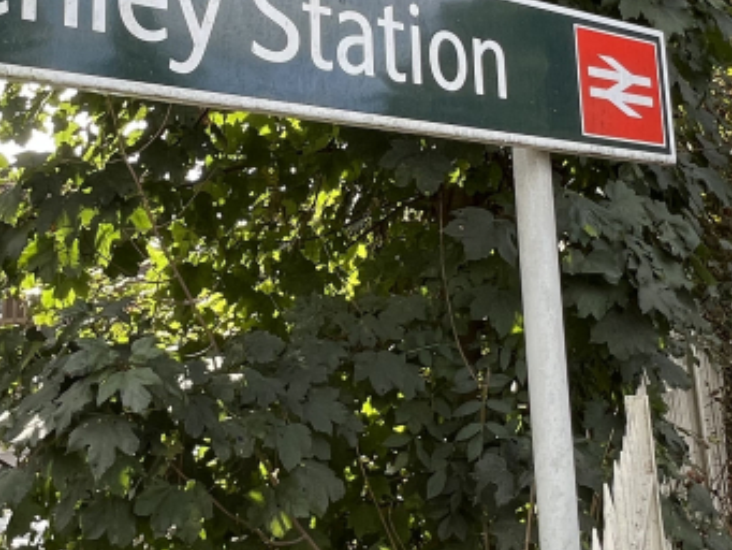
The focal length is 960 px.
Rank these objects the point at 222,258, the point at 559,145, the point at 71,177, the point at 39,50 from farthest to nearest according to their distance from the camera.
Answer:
the point at 222,258
the point at 71,177
the point at 559,145
the point at 39,50

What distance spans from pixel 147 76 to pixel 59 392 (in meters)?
1.21

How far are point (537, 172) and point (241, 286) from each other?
1555 millimetres

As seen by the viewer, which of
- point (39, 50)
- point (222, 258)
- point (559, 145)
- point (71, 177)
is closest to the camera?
point (39, 50)

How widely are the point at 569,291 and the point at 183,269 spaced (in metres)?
1.30

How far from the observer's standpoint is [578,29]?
1.94 m

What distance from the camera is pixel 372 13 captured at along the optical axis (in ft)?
5.34

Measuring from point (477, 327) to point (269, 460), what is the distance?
2.68 ft

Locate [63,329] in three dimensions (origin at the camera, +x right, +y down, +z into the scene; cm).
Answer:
(-81, 14, 256)

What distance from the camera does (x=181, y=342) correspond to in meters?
3.08

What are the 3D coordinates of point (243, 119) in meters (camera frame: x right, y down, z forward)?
(-0.42, -0.53, 3.21)

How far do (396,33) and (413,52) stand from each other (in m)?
0.05

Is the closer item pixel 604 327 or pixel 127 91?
pixel 127 91

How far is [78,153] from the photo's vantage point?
10.1ft

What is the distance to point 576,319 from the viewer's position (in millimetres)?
2860

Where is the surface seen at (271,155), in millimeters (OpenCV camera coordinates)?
(-326, -413, 3274)

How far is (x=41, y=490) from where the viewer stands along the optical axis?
2.52m

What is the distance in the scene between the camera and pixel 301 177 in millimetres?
3303

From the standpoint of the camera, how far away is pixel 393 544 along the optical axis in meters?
2.98

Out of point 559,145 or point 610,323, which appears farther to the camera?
point 610,323

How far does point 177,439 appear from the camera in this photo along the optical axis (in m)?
2.39

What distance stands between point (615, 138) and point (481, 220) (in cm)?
79

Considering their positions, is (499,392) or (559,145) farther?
(499,392)
